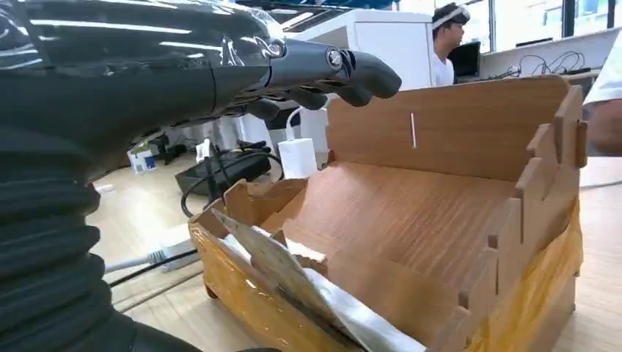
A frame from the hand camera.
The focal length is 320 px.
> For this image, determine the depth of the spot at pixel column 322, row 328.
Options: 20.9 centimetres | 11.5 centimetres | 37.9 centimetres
11.5 centimetres
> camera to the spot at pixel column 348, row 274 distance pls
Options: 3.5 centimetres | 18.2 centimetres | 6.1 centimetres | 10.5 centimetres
18.2 centimetres
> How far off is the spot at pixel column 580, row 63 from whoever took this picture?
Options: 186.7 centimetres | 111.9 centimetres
186.7 centimetres
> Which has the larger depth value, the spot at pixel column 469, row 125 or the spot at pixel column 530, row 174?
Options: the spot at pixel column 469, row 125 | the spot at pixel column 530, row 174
the spot at pixel column 469, row 125
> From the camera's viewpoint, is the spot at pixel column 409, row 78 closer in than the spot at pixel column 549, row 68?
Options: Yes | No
Yes
